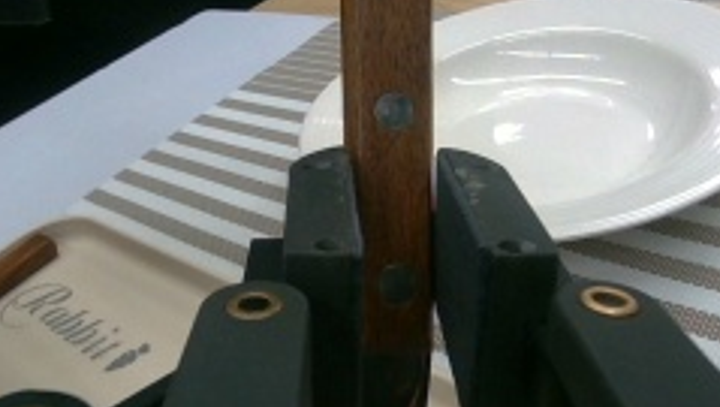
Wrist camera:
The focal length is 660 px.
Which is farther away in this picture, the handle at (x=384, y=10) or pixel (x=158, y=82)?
pixel (x=158, y=82)
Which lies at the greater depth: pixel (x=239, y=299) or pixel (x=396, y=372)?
pixel (x=396, y=372)
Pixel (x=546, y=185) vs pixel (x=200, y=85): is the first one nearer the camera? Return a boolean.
true
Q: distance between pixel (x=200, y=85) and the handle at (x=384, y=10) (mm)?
423
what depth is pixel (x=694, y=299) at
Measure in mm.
231
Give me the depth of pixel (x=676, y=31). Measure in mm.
322
